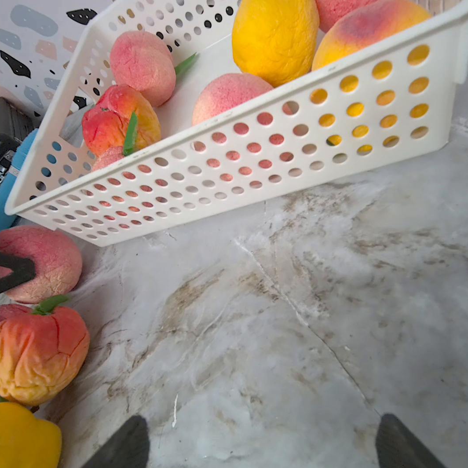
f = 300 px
The lateral and vertical move bringing the gripper in line with the white perforated plastic basket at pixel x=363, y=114 is 0.051 m to the right and 0.083 m up.
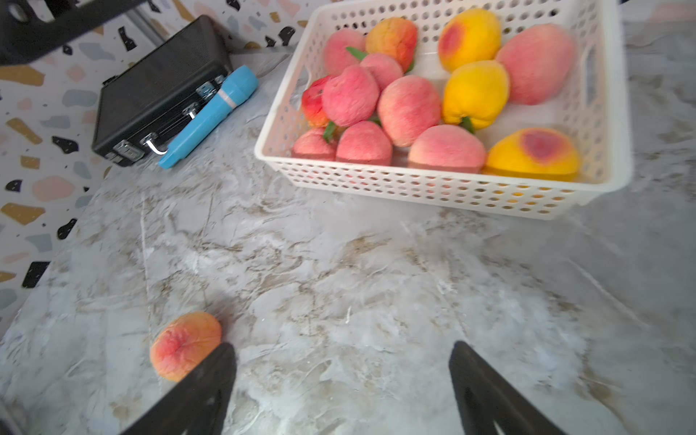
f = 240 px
The lateral and vertical move bringing the gripper in line with the white perforated plastic basket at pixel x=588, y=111 is 0.217 m to the right and 0.069 m up.
